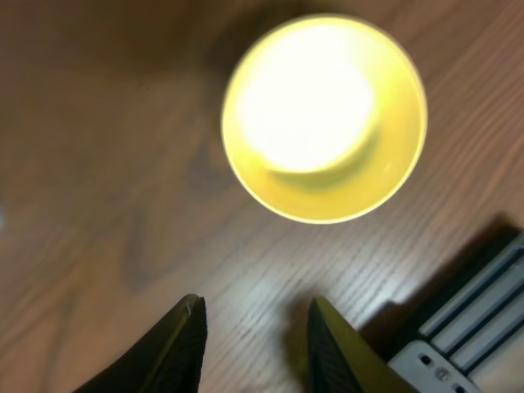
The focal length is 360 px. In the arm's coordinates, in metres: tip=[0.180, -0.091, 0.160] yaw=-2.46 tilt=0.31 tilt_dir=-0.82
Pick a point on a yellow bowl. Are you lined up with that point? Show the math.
Yellow bowl: at (324, 112)
Going straight down, the gripper lands at: (258, 214)
Offset right in the image ≈ 0.046 m
Offset up in the image ≈ 0.074 m
Image right, in the arm's axes = (cos(yaw), sin(yaw)) = (cos(-2.46), sin(-2.46)) = (-0.777, -0.630)
Image up, in the arm's axes = (-sin(yaw), cos(yaw)) = (0.630, -0.777)
Move = offset right * image right + offset up * image up = 0.046 * (-0.777, -0.630) + 0.074 * (0.630, -0.777) = (0.011, -0.086) m
Target = tip + move = (0.180, -0.091) + (0.011, -0.086) = (0.191, -0.177) m
Distance to move = sqrt(0.011^2 + (-0.086)^2) = 0.087 m
Lined up (within 0.02 m)? 0.087 >= 0.02, so no
